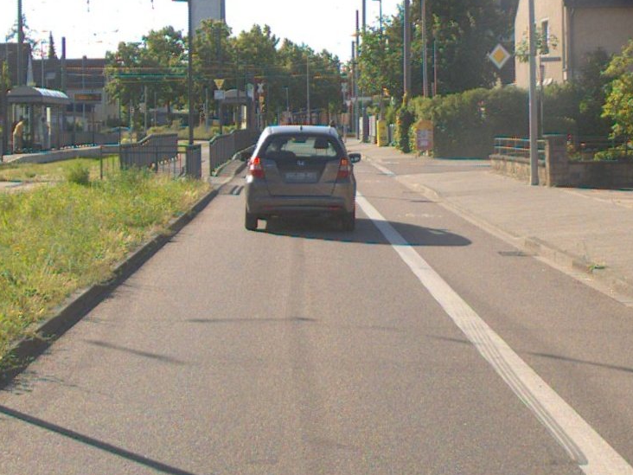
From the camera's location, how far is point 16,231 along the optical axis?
16.8m

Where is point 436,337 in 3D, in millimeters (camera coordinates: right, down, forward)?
(887, 706, 10433)

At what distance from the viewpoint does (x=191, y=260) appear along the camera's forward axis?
16057 mm

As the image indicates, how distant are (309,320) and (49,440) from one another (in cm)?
472

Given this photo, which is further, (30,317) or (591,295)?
(591,295)

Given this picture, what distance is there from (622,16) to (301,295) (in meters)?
46.5

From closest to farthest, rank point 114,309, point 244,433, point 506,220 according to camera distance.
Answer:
point 244,433 → point 114,309 → point 506,220

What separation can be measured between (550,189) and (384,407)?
21952mm

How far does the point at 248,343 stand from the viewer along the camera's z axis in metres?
10.1

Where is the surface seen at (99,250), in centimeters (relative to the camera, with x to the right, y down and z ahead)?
(-230, 13, 1486)

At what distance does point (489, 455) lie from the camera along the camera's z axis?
6773 mm

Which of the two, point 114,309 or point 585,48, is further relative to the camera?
point 585,48

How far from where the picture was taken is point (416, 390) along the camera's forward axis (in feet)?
27.5

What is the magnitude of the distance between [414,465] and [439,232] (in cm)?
1432

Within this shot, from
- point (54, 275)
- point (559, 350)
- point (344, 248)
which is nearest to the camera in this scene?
point (559, 350)

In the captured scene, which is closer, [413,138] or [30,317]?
[30,317]

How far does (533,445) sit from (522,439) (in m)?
0.09

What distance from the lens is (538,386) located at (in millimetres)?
8538

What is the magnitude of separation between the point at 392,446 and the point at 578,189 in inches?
874

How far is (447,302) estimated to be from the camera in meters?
12.6

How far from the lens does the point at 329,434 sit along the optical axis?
7.18 metres

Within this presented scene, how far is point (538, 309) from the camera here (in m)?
12.2

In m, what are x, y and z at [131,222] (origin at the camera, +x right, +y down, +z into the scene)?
(-2.61, -0.20, 19.72)
